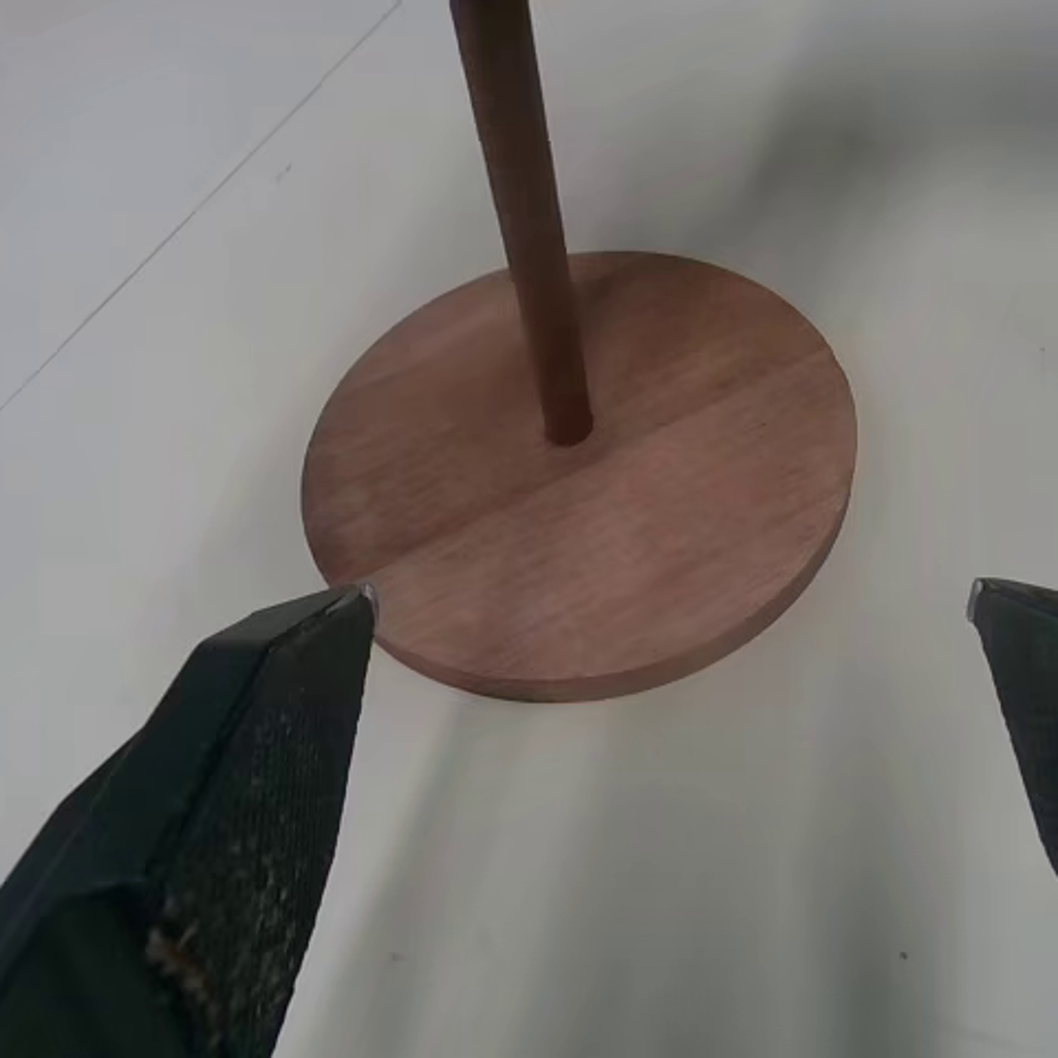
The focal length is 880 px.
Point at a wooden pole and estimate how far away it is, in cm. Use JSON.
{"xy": [494, 38], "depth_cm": 13.9}
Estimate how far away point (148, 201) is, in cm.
33.9
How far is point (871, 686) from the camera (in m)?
0.18
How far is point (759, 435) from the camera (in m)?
0.21
